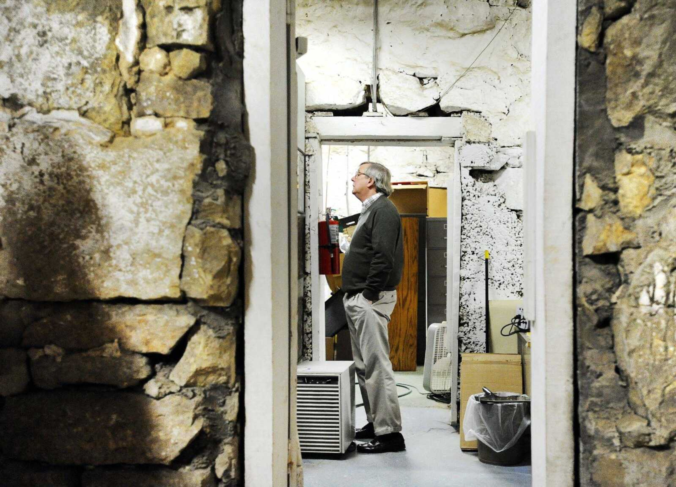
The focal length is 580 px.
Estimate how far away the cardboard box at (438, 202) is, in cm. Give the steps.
Edge pixels: (437, 187), (437, 217)
Physical size ≈ 31.0 cm
Size in pixels = 217 - 187 = 30 px
Depth = focal length × physical size / size in pixels = 580 × 31.0 / 30 = 599.3 cm
